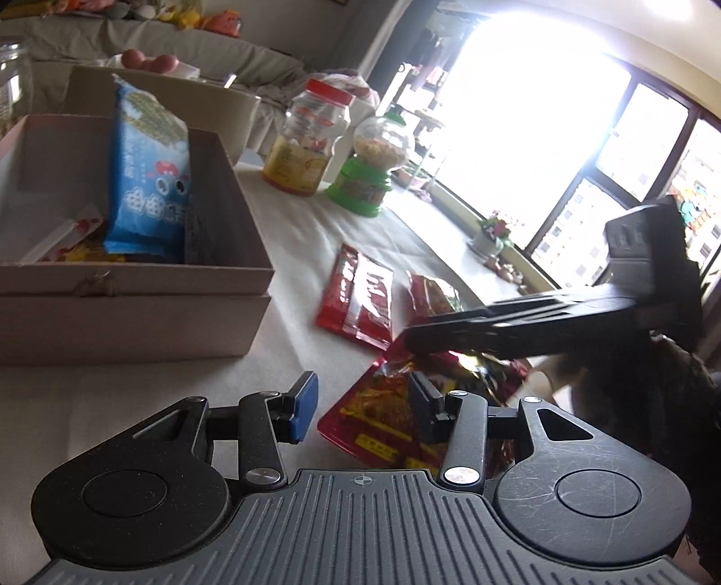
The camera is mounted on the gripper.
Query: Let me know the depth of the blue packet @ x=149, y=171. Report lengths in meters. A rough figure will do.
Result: 0.2
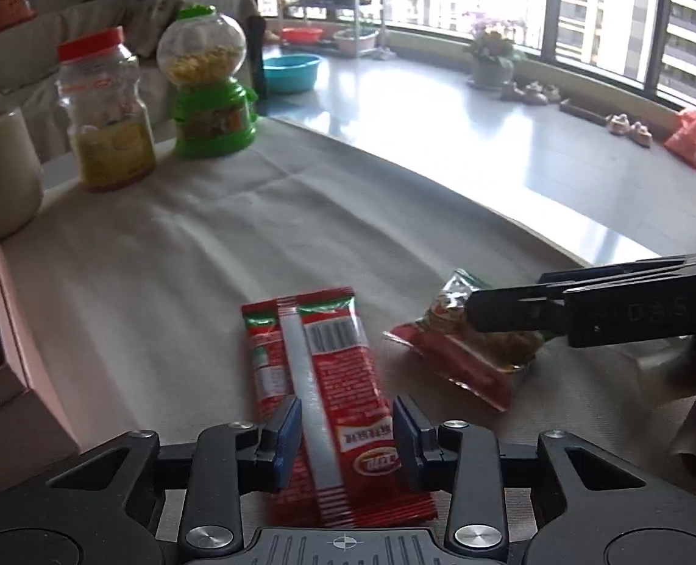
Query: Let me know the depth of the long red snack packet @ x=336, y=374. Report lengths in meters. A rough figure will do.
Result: 0.2
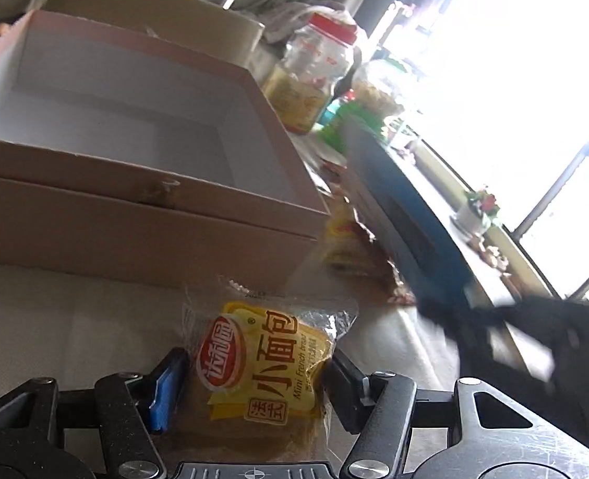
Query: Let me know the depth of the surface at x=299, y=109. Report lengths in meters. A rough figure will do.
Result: 0.5
